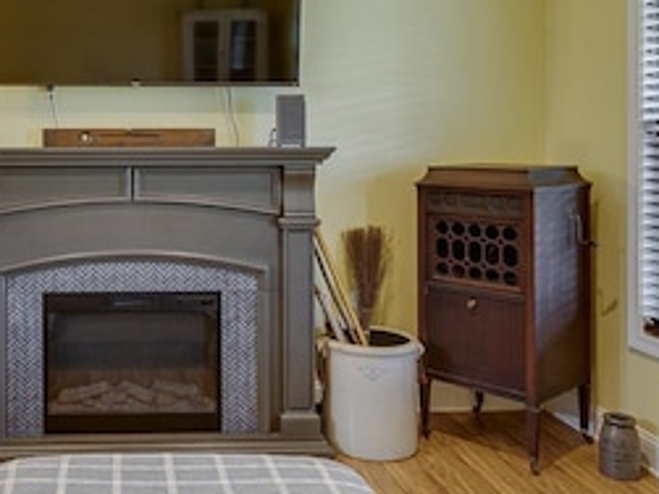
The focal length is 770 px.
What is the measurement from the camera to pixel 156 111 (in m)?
3.27

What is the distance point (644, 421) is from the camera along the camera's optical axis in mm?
3360

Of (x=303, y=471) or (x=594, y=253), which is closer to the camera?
(x=303, y=471)

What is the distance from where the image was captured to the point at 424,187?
342cm

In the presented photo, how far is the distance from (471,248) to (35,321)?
1.78 metres

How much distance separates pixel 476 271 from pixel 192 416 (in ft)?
4.22

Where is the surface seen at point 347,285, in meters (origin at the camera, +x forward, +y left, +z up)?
(3.58, -0.06, -0.16)

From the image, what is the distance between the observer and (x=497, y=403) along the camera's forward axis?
3.92 meters

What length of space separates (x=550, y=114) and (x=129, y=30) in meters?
1.96

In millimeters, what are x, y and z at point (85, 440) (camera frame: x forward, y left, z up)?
(3014, 972, -764)

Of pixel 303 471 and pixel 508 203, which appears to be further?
pixel 508 203

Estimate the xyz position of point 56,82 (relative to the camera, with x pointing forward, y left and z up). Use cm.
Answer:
(304, 114, 69)

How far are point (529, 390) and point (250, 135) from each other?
1484 mm

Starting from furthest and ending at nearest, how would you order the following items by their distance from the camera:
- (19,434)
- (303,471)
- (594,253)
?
1. (594,253)
2. (19,434)
3. (303,471)

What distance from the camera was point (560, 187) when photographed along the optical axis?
3.28m

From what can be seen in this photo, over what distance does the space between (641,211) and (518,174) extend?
512 mm

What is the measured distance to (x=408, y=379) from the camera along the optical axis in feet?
10.7

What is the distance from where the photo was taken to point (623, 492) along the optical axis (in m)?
3.14

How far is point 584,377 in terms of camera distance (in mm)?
3560

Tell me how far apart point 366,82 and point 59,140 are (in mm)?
1400

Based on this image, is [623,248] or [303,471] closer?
[303,471]

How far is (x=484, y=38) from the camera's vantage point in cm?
368

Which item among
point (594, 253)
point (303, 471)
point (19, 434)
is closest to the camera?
point (303, 471)
